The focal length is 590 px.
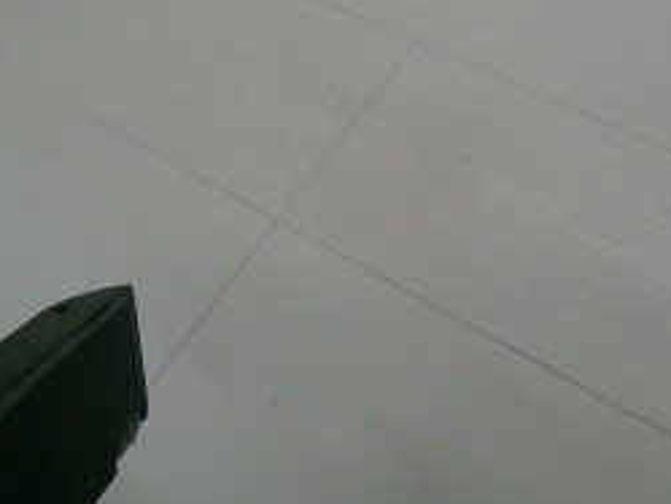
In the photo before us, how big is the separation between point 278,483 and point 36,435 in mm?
105

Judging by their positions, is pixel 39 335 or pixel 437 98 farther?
pixel 437 98

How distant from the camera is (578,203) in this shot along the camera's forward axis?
19.3cm

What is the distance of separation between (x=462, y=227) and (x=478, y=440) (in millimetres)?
68

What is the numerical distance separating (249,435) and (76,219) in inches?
3.79

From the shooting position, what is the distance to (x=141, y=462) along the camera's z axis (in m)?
0.167

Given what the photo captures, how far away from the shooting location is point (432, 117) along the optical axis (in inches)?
8.37

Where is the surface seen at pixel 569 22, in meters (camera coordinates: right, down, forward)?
(0.093, -0.090, 0.228)

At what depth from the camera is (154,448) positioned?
0.168 meters

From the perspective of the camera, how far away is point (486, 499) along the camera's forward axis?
155 mm

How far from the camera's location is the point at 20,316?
0.190 m

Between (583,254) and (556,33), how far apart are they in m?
0.096

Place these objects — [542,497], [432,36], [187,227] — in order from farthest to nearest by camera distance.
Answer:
[432,36] → [187,227] → [542,497]

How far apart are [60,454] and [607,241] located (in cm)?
16.9

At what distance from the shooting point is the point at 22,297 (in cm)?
19.2

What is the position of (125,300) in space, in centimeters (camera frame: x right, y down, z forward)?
(-3.1, 0.7, 9.0)

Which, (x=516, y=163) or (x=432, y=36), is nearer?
(x=516, y=163)

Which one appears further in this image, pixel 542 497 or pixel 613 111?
pixel 613 111

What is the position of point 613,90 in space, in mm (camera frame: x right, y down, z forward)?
(103, -60, 212)

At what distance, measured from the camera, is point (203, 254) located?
0.639 feet

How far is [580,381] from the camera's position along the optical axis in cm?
16.7

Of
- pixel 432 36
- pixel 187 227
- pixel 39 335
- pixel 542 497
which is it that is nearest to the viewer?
pixel 39 335

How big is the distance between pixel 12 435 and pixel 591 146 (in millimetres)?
195
